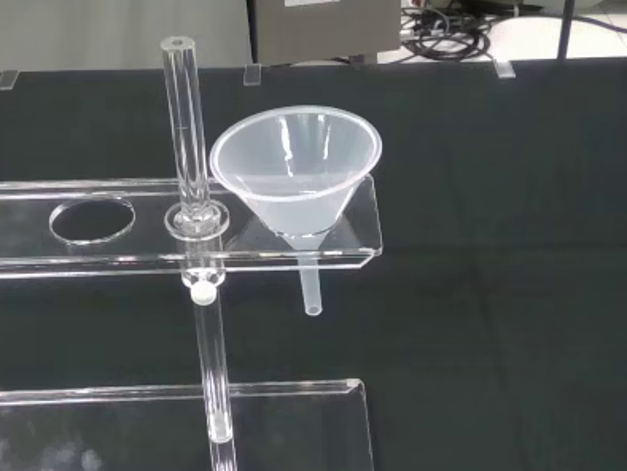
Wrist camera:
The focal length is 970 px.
Operator: Report the depth value at pixel 206,328.
Robot: 22.6 inches
Operator: Report the depth value at pixel 253,422.
Robot: 25.8 inches
Operator: Report the depth value at pixel 591,121.
Robot: 38.4 inches
Operator: Report the depth value at pixel 560,470.
Robot: 24.5 inches
Operator: Report the depth value at pixel 487,34.
Robot: 95.4 inches
